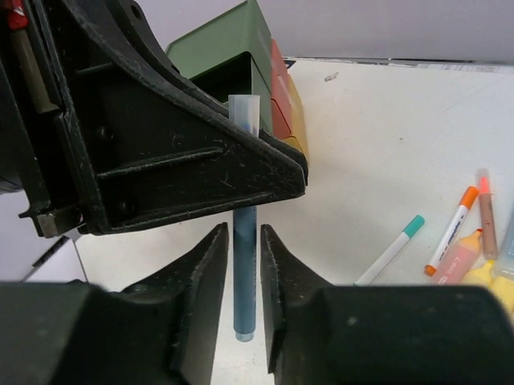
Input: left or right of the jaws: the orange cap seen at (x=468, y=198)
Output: right
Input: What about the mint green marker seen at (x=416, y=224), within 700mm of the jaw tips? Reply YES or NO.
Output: YES
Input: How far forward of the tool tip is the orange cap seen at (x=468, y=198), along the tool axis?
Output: about 0.149m
